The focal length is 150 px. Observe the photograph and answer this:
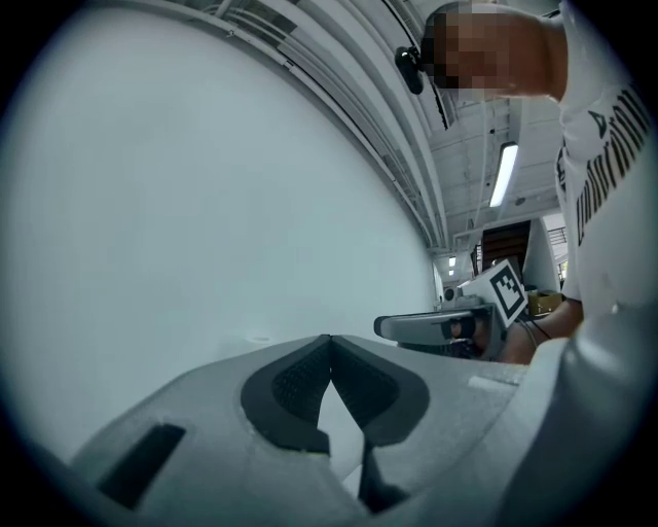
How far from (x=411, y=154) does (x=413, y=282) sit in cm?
132.6

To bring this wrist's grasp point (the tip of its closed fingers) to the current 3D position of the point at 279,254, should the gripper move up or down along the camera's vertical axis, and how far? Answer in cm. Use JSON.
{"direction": "up", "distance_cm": 7.2}

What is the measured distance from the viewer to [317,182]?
0.63m

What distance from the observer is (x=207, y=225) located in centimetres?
30.3

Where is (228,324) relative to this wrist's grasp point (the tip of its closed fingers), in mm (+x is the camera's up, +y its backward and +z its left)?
(-92, -193, 236)

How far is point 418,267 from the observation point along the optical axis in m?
2.04

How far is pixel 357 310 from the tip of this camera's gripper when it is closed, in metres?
0.63

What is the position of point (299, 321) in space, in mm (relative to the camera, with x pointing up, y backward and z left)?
(-186, -452, 90)

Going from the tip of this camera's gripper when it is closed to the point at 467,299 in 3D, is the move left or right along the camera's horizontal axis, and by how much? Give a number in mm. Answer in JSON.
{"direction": "right", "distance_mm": 162}

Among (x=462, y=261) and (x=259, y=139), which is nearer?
(x=259, y=139)

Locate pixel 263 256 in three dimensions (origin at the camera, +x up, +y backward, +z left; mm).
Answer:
(11, -404, 178)

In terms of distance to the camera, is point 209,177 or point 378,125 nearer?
point 209,177

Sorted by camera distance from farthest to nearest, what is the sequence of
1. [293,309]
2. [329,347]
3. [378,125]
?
[378,125], [293,309], [329,347]

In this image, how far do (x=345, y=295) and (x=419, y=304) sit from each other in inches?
65.24

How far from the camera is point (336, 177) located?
765mm

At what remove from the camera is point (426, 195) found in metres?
1.53

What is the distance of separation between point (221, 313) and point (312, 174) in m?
0.61

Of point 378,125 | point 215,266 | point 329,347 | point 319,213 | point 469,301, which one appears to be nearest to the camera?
point 329,347

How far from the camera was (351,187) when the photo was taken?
2.837ft

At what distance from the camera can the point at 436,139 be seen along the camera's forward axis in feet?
3.82

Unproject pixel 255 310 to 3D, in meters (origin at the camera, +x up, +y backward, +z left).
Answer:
(-0.124, -0.359, 0.185)

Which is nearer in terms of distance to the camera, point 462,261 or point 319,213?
point 319,213

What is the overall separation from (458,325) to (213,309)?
0.42 m

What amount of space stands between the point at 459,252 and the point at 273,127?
4891 mm

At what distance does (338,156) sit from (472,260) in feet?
15.42

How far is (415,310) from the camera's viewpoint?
1.60 m

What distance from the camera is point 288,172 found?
1.702ft
